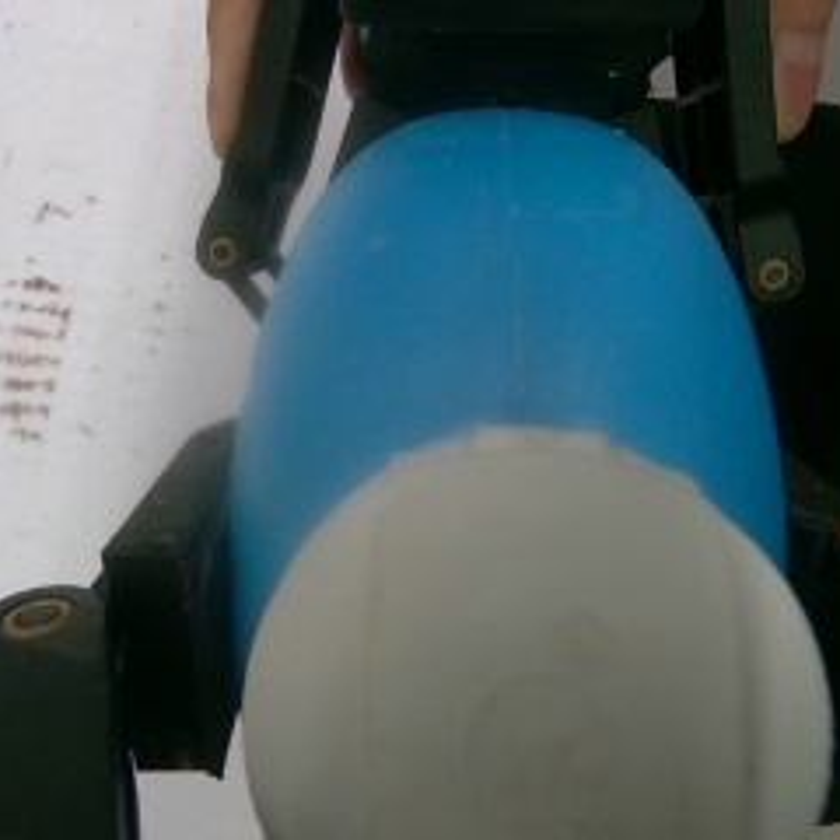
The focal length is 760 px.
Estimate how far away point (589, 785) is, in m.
0.049
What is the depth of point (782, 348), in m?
0.406
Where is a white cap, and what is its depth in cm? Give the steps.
Location: (537, 663)
Endpoints: (260, 635), (810, 635)
Apparent span = 810 - 260 = 550 px
Actual span ~ 4.0 cm
Distance = focal length * actual span / apparent span = 760 * 4.0 / 550 = 5.5 cm
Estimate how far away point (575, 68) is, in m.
0.121
